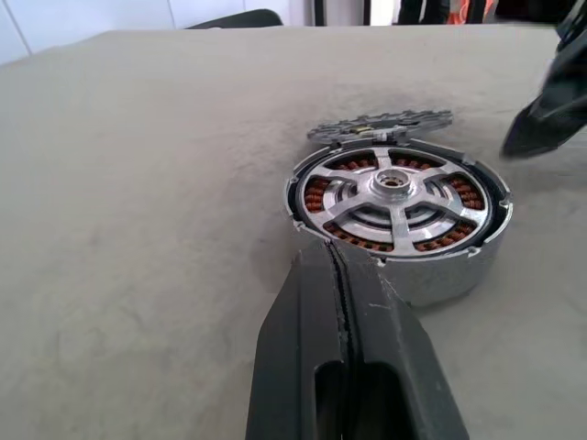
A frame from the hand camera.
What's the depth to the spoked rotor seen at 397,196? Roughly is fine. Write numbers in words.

Fourteen centimetres.

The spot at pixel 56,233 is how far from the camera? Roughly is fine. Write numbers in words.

Eighteen centimetres.

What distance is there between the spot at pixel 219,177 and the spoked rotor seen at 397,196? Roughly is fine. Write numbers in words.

Eleven centimetres.

